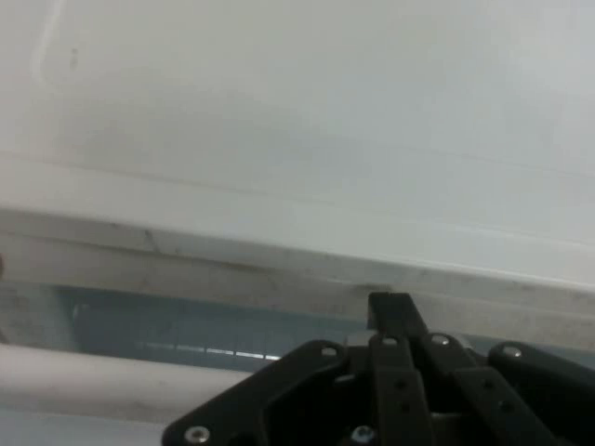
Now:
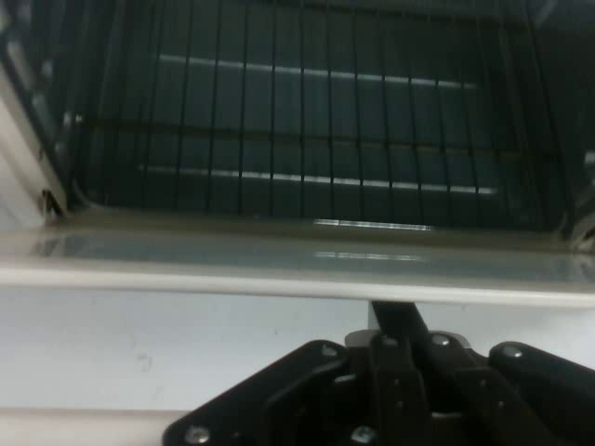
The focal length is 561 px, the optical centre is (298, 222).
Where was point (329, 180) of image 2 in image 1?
hidden
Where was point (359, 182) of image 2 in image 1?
hidden
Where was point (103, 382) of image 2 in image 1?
out of view
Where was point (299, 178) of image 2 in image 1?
hidden
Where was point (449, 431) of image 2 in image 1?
on the gripper
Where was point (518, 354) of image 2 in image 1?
on the gripper
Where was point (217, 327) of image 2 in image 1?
out of view
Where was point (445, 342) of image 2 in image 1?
on the gripper
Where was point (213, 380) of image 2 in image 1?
out of view
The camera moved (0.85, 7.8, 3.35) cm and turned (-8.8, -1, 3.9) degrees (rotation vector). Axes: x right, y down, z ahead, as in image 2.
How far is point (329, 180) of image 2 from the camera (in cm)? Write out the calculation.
Same point in image 1: hidden, so can't triangulate
Depth ~ 44.8 cm
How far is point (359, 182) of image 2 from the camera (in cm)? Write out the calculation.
Same point in image 1: hidden, so can't triangulate
Depth ~ 45.1 cm
